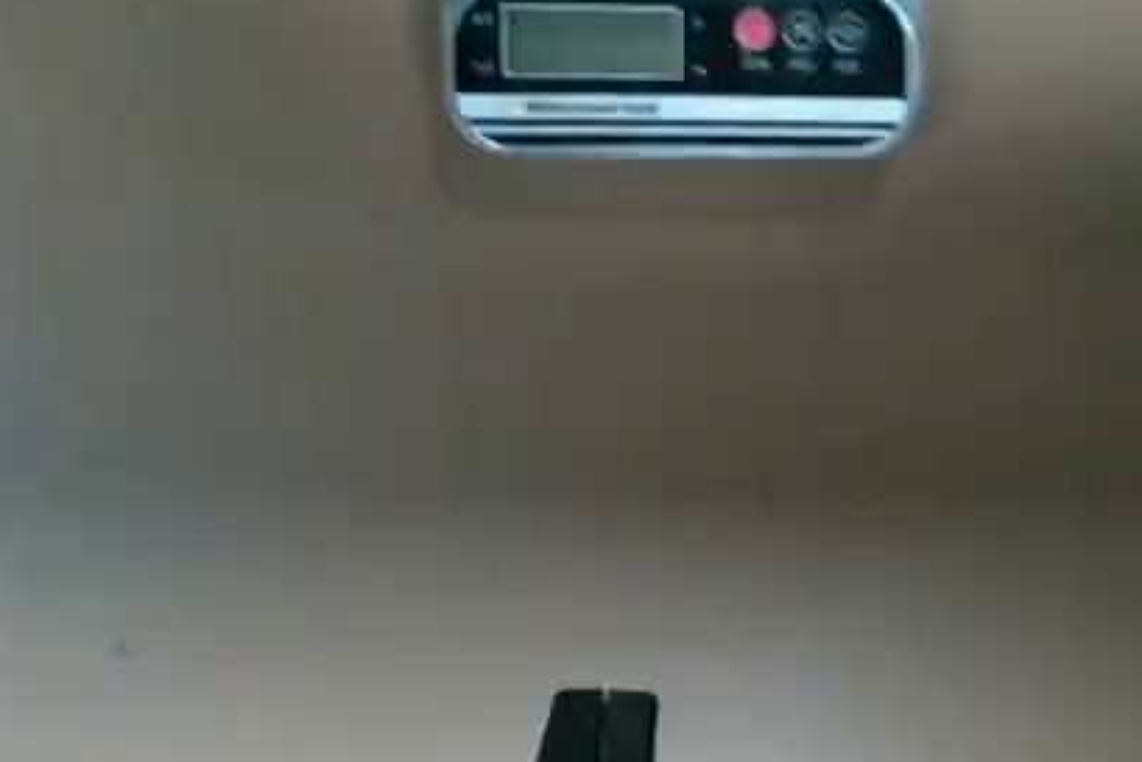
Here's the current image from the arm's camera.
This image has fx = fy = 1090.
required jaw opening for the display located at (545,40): 2.2 centimeters
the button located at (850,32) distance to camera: 34.0 centimeters
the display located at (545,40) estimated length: 5.5 centimeters
